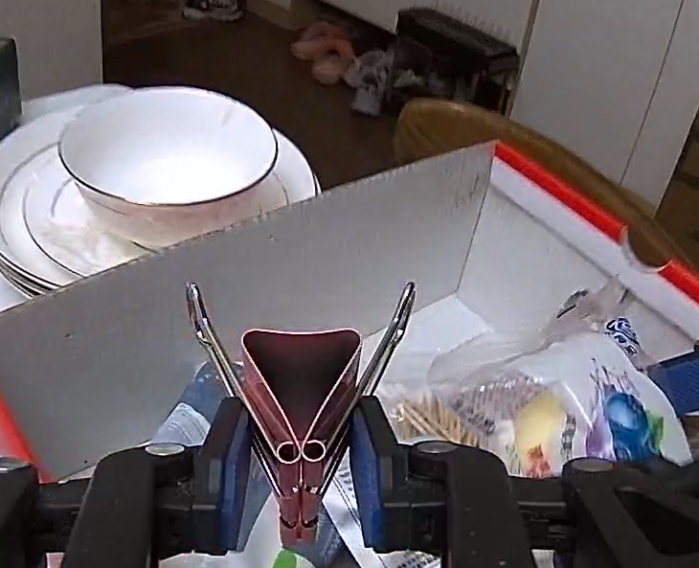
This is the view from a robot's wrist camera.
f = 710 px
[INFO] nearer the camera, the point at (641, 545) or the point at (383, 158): the point at (641, 545)
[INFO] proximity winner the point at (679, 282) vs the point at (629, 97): the point at (679, 282)
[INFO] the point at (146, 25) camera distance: 251 centimeters
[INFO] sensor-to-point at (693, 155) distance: 154 centimeters
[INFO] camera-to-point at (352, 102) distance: 225 centimeters
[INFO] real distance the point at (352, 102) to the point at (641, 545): 226 centimeters
